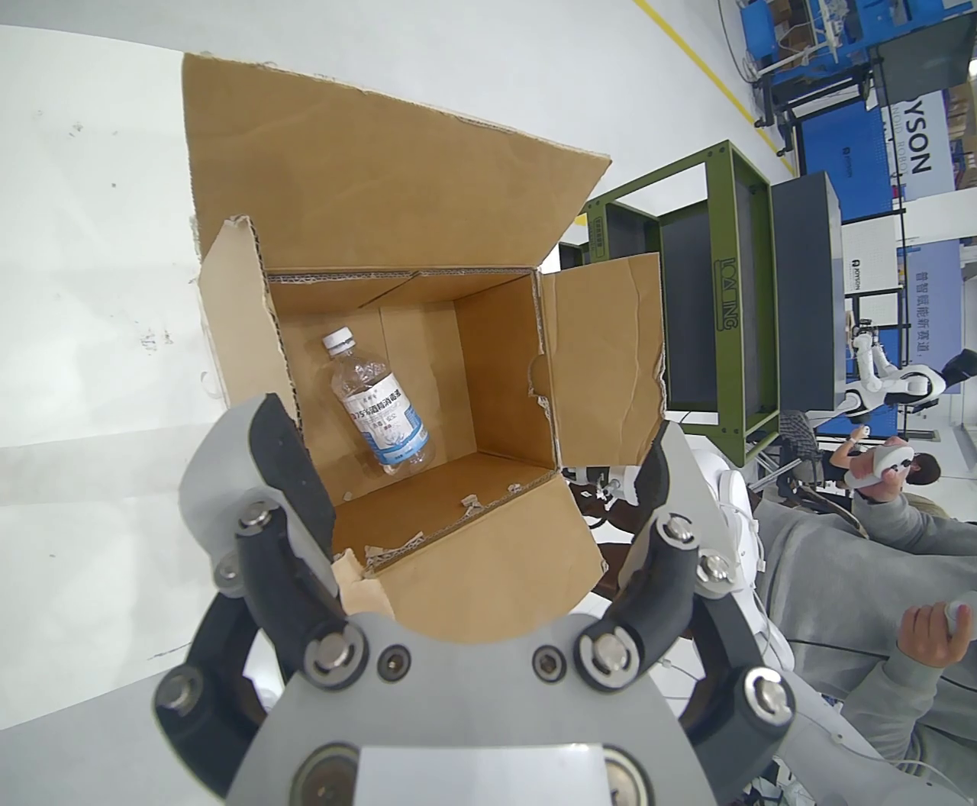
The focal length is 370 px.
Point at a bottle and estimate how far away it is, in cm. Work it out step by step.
Location: (364, 385)
Edges: (351, 417), (400, 386)
Apparent span = √((400 - 351)² + (417 - 386)²) = 58 px
Real span ≈ 5.6 cm
Distance from the camera = focal length · real span / apparent span = 370 · 5.6 / 58 = 35.7 cm
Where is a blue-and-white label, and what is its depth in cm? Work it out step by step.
Location: (382, 412)
Edges: (368, 390), (409, 457)
Apparent span = √((409 - 368)² + (457 - 390)²) = 79 px
Real span ≈ 7.8 cm
Distance from the camera = focal length · real span / apparent span = 370 · 7.8 / 79 = 36.5 cm
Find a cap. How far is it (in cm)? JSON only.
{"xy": [344, 334], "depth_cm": 34.4}
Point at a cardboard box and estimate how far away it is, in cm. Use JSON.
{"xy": [408, 225], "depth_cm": 25.9}
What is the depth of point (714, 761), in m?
0.055
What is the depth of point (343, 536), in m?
0.350
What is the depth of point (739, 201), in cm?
88.5
